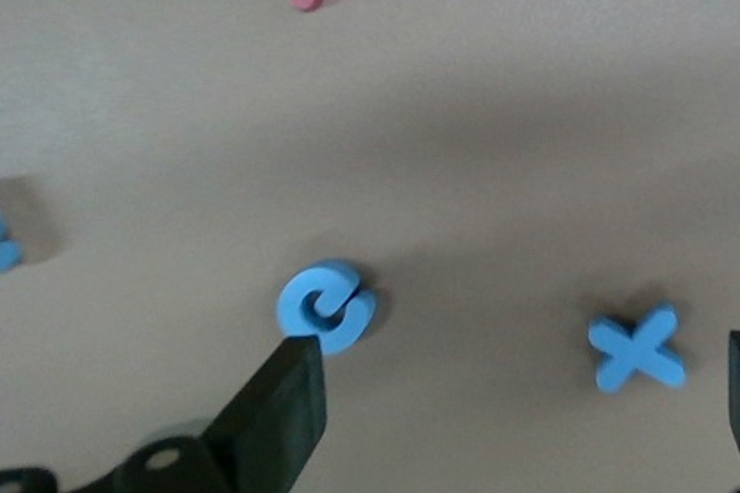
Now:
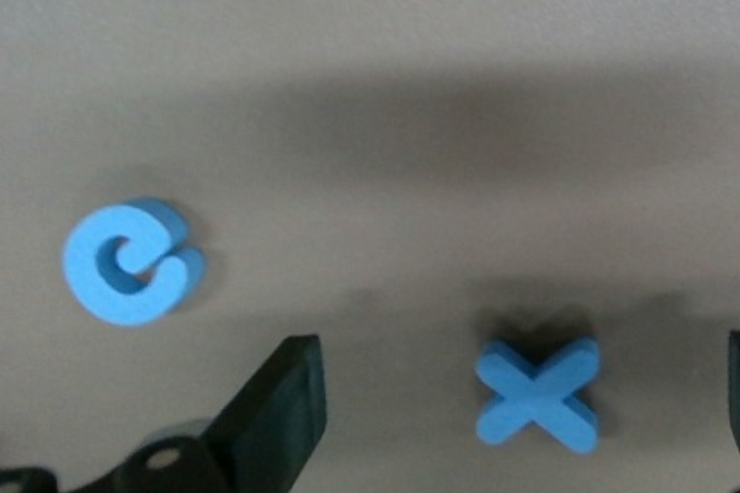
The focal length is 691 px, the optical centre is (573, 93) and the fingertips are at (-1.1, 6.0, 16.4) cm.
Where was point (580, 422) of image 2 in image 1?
[671, 364]
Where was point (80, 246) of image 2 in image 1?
[288, 302]
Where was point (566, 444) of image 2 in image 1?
[663, 381]
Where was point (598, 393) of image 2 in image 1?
[679, 340]
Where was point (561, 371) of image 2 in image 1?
[650, 328]
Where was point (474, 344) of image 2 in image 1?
[583, 321]
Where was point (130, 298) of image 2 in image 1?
[329, 333]
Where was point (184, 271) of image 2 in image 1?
[363, 307]
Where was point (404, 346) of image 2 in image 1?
[532, 331]
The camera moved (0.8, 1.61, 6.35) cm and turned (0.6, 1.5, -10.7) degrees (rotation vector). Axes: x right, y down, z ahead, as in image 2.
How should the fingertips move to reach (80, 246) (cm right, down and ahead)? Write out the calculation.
Same point in image 1: (288, 302)
Lens distortion: small
Without the rotation = (288, 302) rotated by (-0.6, -1.5, 10.7) degrees = (231, 253)
Shift in x = 231 - 80 = 151 px
Pixels from centre = 231 - 573 = -342 px
Depth = (focal length * move right - pixels from centre * move ahead) / shift = (691 * 0.8 - (-342) * 6.35) / 151 = (552.8 - (-2171.7)) / 151 = 2724.5 / 151 = 18.0 cm
Right of the camera ≈ -13.0 cm
Down from the camera ≈ 4.0 cm
Offset = (right, down, depth) - fingertips = (-13.0, 4.0, 18.0) - (-1.1, 6.0, 16.4) = (-11.9, -2.0, 1.6) cm
Between the fingers? no
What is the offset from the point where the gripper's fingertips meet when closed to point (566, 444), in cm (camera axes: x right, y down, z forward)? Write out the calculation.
Same point in image 1: (663, 381)
Lens distortion: small
Without the rotation = (663, 381) rotated by (-0.6, -1.5, 10.7) degrees = (589, 399)
Shift in y = 399 - 444 = -45 px
Pixels from centre = 399 - 93 = 306 px
Depth = (focal length * move down - pixels from centre * move ahead) / shift = (691 * 1.61 - 306 * 6.35) / (-45) = (1112.51 - 1943.1) / (-45) = -830.59 / (-45) = 18.5 cm
Right of the camera = (x - centre x) * depth / focal length = (566 - 573) * 18.5 / 691 = -0.2 cm
Down from the camera = (y - centre y) * depth / focal length = (444 - 93) * 18.5 / 691 = 9.4 cm
Offset = (right, down, depth) - fingertips = (-0.2, 9.4, 18.5) - (-1.1, 6.0, 16.4) = (0.9, 3.4, 2.1) cm
Between the fingers? no
